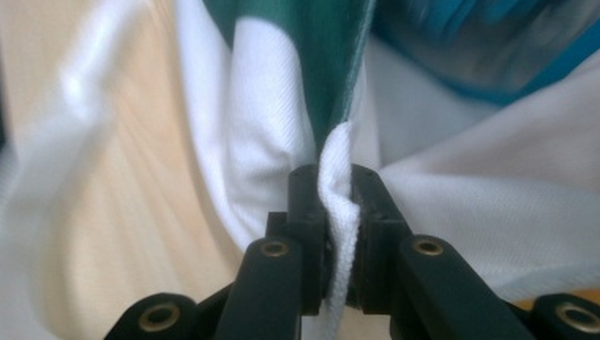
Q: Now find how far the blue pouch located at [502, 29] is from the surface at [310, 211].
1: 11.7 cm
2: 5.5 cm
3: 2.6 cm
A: 1
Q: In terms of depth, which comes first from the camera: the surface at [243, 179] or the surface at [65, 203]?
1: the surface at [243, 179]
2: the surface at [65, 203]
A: 1
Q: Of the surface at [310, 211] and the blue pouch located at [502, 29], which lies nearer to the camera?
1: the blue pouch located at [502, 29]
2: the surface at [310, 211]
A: 2
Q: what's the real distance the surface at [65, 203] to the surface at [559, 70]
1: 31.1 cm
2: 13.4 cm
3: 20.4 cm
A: 3
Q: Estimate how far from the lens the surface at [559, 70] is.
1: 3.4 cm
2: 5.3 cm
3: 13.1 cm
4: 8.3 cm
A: 3
